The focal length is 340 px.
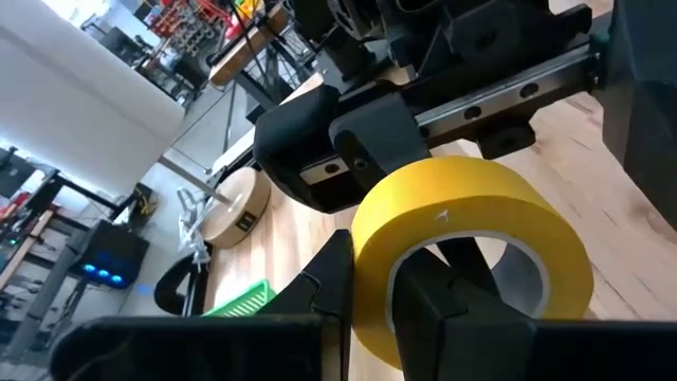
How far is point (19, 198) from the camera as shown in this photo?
3178mm

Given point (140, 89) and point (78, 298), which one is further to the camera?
point (78, 298)

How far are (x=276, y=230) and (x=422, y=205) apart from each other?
42.8 centimetres

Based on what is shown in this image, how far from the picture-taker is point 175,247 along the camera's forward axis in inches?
113.33

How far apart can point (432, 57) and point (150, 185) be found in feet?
16.778

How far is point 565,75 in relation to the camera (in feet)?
0.394

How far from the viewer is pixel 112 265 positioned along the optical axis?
298.4cm

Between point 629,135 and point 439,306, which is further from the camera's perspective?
point 629,135

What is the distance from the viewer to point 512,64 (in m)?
0.124

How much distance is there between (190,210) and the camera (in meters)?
0.567

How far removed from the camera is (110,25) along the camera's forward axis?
13.380 ft

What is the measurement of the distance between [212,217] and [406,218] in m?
0.536

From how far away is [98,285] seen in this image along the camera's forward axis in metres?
3.071

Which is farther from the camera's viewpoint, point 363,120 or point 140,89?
point 140,89

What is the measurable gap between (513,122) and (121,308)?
356.7cm

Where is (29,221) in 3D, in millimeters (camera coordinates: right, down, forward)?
(-2886, 257, 3133)

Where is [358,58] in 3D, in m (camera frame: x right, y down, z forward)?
(0.027, -0.210, 0.531)

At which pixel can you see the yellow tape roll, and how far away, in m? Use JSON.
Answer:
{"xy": [465, 199], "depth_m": 0.075}
